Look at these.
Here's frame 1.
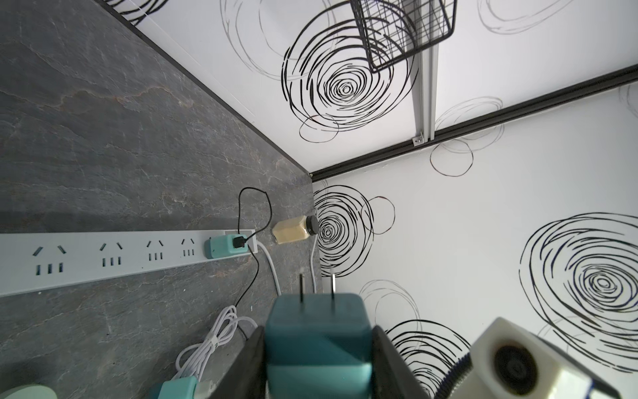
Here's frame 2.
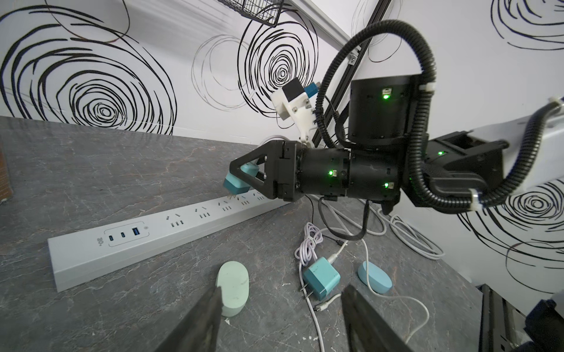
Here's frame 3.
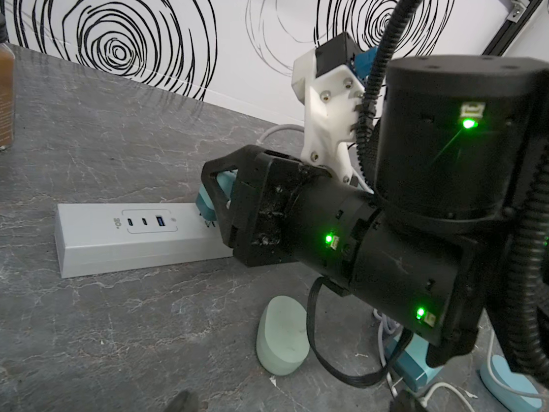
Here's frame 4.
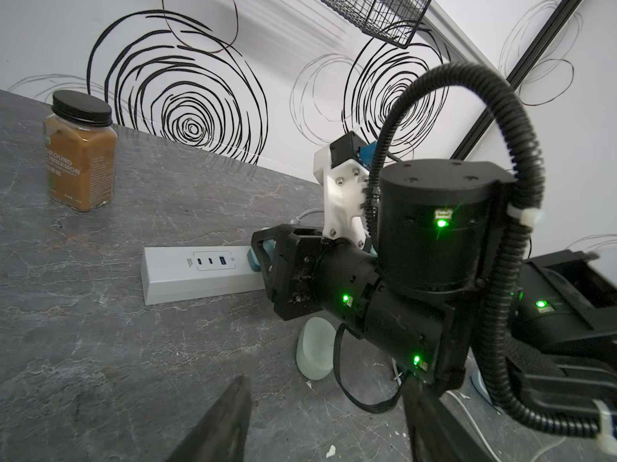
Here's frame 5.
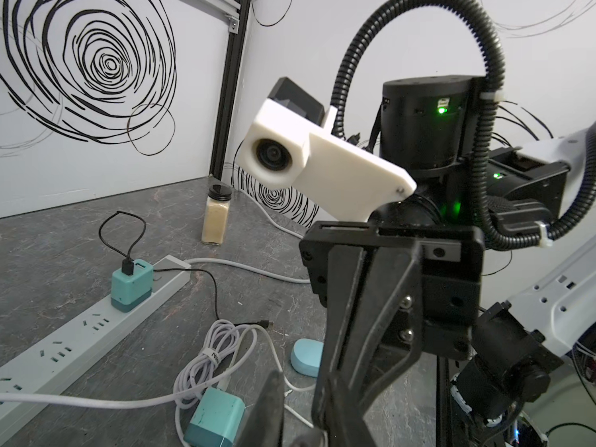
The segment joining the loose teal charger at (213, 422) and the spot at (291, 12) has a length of 78.3 cm.
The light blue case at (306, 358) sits 35.3 cm from the camera.
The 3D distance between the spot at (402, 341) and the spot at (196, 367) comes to 25.4 cm.
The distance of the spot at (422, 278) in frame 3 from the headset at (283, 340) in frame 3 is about 14.6 cm.
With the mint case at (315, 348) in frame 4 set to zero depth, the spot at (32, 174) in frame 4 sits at 5.2 cm.
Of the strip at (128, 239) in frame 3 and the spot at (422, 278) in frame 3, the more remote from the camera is the strip at (128, 239) in frame 3.
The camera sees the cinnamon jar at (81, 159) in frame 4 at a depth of 27.1 cm.
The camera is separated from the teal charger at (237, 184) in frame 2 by 27.5 cm.
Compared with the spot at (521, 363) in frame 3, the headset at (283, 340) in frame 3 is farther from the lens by 13.7 cm.
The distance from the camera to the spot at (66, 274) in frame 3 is 24.4 cm.
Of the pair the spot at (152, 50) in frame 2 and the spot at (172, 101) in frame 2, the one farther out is the spot at (172, 101) in frame 2.
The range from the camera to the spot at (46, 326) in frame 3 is 21.9 cm.
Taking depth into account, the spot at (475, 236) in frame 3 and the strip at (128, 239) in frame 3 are 22.9 cm apart.
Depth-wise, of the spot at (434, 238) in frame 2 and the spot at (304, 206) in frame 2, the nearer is the spot at (304, 206) in frame 2.
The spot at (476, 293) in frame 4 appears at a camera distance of 11.8 cm.
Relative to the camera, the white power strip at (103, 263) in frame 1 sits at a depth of 21.7 cm.
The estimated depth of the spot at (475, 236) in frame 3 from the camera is 12.4 cm.
